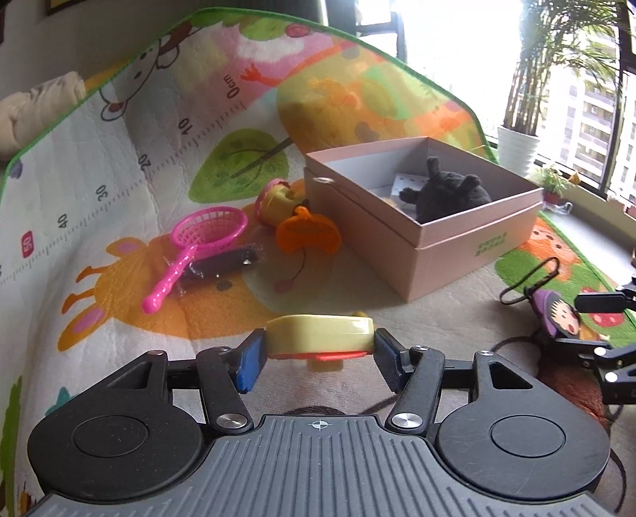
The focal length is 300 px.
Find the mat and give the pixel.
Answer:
(119,159)

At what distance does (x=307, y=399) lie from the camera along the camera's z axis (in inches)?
6.63

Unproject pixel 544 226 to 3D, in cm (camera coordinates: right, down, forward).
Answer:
(30.0, -4.7, 31.4)

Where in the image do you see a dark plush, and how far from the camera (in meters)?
(449,195), 0.245 meters

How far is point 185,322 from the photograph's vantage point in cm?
22.3

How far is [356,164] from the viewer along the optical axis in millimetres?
364

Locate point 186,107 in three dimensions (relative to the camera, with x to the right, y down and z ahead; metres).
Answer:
(-0.230, -0.269, 0.433)

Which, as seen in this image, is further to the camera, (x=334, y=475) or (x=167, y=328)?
(x=167, y=328)

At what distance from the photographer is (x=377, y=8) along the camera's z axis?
2.180 meters

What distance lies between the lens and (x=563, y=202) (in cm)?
142.1

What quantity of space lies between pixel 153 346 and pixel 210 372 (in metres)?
0.149

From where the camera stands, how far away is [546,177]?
4.670 ft

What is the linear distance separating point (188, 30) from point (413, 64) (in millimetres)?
2673

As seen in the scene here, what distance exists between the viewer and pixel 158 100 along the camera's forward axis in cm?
43.5

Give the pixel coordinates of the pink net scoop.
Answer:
(199, 247)

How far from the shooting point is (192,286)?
0.254 m

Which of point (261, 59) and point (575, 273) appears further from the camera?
point (261, 59)

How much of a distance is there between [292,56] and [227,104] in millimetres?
134

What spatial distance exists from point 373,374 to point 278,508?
0.153 m

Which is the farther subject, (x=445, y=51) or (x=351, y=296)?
(x=445, y=51)
